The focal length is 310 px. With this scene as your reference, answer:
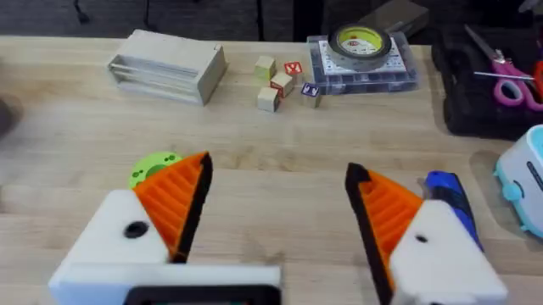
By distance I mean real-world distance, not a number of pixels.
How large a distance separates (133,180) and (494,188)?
0.536 m

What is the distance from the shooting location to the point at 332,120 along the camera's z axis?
1.769ft

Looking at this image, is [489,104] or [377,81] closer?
[489,104]

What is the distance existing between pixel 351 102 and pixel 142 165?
14.45 inches

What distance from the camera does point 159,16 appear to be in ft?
7.341

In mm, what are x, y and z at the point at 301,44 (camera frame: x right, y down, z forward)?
(56, -219, 656)

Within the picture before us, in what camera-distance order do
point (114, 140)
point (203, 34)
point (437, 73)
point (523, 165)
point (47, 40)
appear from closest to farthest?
point (523, 165)
point (114, 140)
point (437, 73)
point (47, 40)
point (203, 34)

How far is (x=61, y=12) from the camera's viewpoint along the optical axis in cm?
230.7

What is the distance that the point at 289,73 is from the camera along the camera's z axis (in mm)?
563

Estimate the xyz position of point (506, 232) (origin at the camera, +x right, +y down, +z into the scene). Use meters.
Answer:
(0.316, 0.117, 0.424)

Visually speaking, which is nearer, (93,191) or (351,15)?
(93,191)

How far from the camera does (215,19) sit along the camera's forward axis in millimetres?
2211

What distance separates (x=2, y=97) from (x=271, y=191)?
21.48 inches

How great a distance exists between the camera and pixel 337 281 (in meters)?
0.394

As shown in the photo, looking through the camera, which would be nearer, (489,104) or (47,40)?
(489,104)

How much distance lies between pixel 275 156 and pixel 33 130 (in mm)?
427

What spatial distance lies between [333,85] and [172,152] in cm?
29.5

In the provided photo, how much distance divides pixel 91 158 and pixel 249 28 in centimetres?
184.7

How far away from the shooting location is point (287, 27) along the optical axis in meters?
2.150

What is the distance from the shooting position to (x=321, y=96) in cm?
57.0

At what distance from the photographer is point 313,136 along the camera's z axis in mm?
521

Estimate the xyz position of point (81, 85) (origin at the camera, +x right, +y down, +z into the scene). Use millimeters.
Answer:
(-376, -122, 600)

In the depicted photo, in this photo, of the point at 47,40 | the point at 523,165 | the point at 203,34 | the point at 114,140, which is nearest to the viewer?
the point at 523,165
